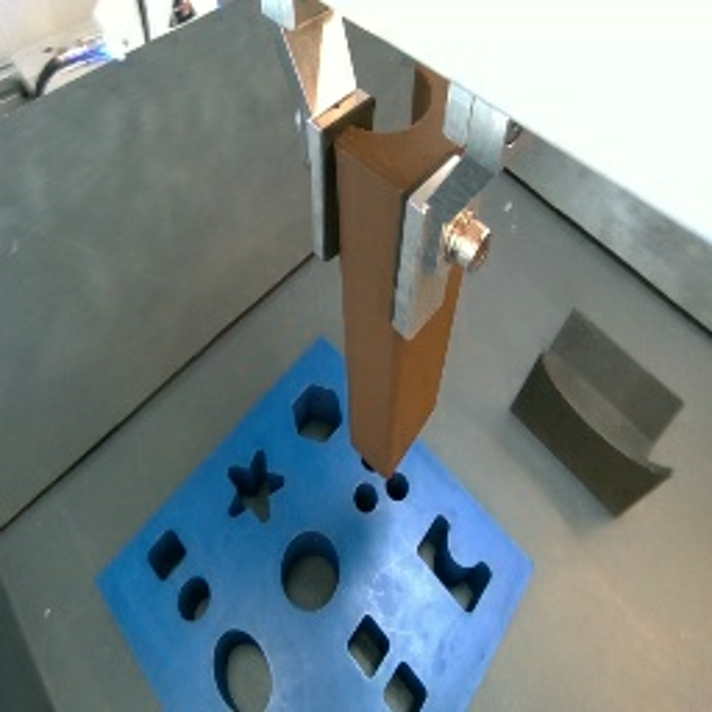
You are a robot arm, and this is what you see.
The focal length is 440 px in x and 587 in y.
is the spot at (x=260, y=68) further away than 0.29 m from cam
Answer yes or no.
yes
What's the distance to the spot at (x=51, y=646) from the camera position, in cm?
approx. 33.5 cm
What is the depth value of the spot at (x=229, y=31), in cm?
approx. 37.3 cm
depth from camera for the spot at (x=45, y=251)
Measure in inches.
approx. 12.9 in
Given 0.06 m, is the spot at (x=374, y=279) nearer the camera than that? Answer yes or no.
no
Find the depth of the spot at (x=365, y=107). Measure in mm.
approx. 136 mm
